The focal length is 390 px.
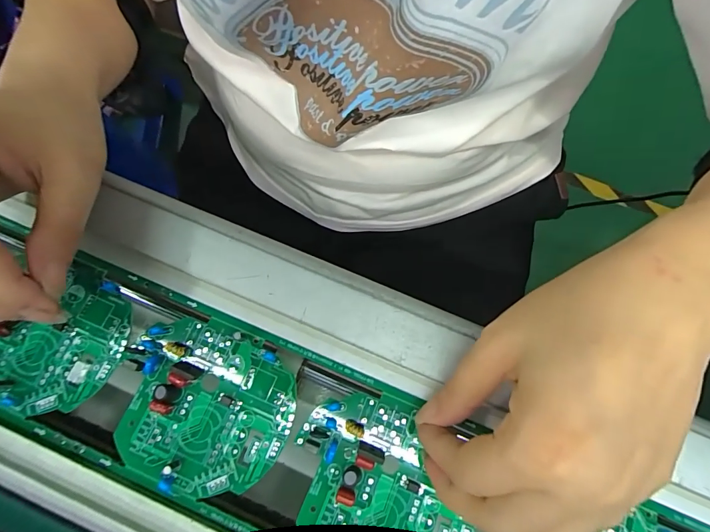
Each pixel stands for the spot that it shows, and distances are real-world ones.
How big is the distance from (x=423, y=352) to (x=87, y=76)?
24.4 centimetres

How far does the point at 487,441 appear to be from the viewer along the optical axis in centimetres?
14.9

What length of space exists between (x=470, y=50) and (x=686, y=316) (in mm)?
132

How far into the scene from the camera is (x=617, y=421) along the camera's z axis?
127mm

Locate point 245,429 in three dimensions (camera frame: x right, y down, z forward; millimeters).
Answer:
(-58, 87, 207)

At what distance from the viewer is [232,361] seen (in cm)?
21.5

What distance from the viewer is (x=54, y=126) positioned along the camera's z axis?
0.182 meters

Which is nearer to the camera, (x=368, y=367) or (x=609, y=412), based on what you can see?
(x=609, y=412)

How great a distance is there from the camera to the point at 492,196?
364mm

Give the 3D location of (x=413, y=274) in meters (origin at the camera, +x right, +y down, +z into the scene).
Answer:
(0.068, 0.010, 0.452)

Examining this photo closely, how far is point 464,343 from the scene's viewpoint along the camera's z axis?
0.209m

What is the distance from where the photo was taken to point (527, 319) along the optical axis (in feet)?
0.526

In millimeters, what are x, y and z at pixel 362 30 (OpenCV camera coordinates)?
(4, -116, 192)

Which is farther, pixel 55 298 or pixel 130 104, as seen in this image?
pixel 130 104

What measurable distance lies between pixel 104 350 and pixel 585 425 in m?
0.230

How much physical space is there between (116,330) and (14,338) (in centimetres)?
5.3

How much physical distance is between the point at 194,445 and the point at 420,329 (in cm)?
13.4

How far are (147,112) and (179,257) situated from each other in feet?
0.585

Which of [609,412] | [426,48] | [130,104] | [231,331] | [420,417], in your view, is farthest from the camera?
[130,104]

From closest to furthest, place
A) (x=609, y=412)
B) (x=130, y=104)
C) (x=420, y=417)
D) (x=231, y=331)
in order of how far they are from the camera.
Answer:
(x=609, y=412) → (x=420, y=417) → (x=231, y=331) → (x=130, y=104)

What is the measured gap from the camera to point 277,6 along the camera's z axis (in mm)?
197

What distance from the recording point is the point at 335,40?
0.212 m
